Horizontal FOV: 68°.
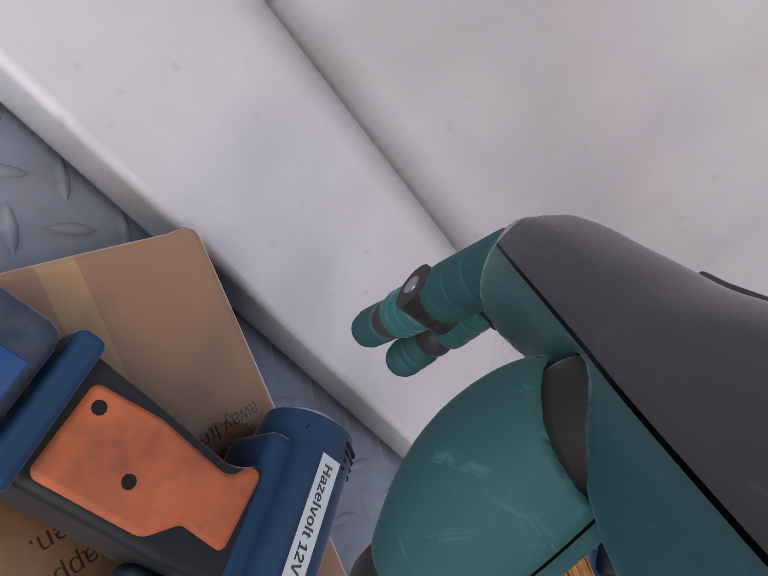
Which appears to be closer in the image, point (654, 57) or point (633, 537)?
point (633, 537)

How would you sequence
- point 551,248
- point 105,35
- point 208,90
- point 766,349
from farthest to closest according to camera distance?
point 208,90, point 105,35, point 551,248, point 766,349

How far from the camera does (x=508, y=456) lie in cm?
7.9

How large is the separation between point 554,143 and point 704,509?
18.05 inches

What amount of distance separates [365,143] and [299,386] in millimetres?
226

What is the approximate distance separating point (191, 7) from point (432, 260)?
28.7cm

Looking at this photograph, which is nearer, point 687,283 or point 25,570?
point 687,283

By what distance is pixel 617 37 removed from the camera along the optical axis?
405 millimetres

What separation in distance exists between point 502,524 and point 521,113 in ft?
1.424

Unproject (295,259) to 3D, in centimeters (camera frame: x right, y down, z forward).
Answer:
(-6.1, -2.0, 39.4)

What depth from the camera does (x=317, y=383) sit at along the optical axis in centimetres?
42.0

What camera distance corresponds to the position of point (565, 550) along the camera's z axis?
0.080 metres

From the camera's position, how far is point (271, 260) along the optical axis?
376 millimetres

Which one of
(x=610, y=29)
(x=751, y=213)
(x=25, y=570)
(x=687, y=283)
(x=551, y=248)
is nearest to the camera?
(x=687, y=283)

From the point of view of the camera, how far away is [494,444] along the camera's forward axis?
80mm

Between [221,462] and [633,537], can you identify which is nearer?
[633,537]

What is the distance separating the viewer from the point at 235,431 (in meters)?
0.289

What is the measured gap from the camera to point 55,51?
0.295 meters

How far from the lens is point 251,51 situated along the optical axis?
0.417 m

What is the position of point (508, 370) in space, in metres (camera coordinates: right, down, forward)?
(0.019, 0.013, 0.087)

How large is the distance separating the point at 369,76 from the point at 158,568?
0.392 m

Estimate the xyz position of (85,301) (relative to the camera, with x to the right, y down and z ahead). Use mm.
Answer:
(-130, 6, 247)

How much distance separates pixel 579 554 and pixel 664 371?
3.2 cm
